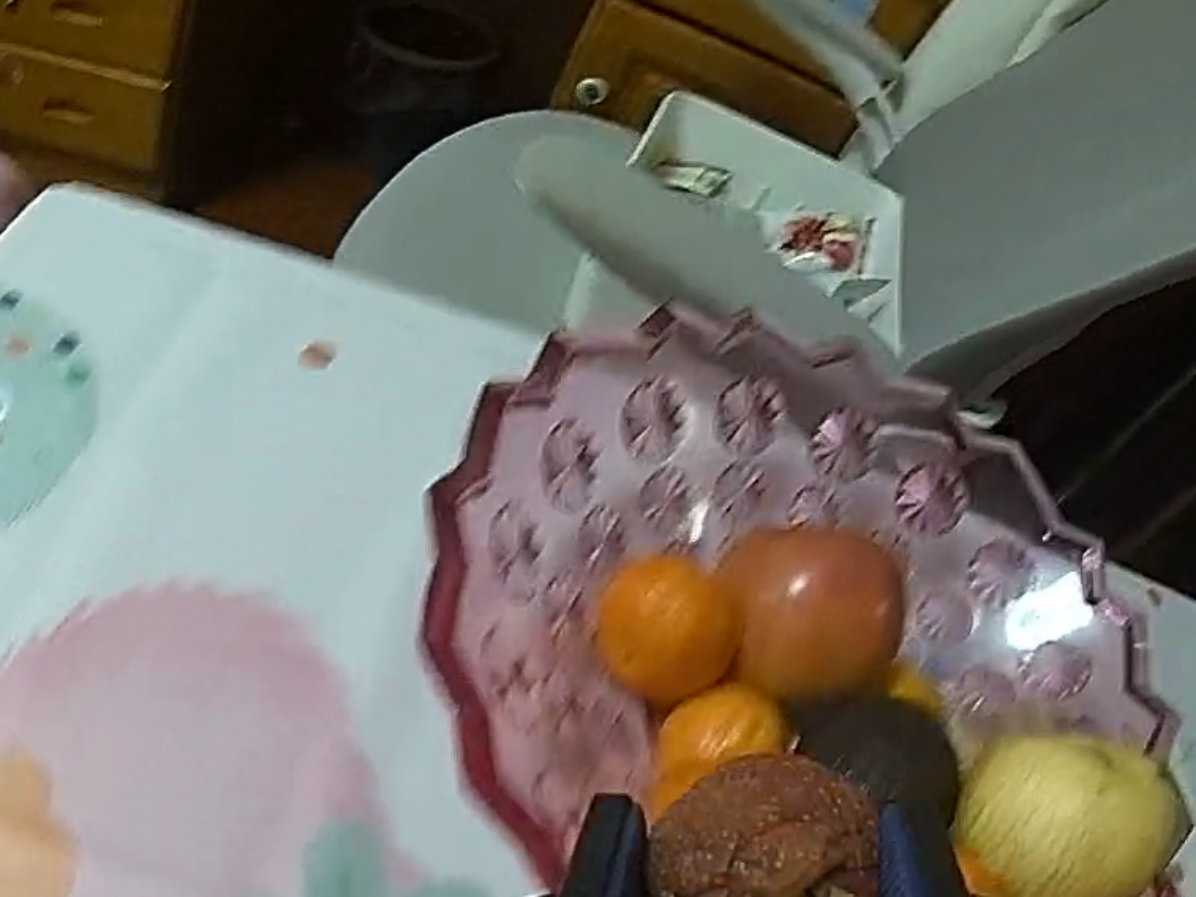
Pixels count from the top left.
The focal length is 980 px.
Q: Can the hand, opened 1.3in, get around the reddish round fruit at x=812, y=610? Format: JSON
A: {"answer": false}
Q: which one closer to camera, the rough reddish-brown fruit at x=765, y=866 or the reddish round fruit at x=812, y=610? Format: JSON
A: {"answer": "rough reddish-brown fruit"}
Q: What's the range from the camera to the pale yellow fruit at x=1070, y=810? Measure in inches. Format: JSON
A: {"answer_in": 10.0}
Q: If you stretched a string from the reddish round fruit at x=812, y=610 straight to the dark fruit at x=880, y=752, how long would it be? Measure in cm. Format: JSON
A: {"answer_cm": 4.9}
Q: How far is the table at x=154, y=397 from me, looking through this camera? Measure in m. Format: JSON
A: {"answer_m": 0.289}
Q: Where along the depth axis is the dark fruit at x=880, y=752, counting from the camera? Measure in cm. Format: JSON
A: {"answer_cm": 28.6}
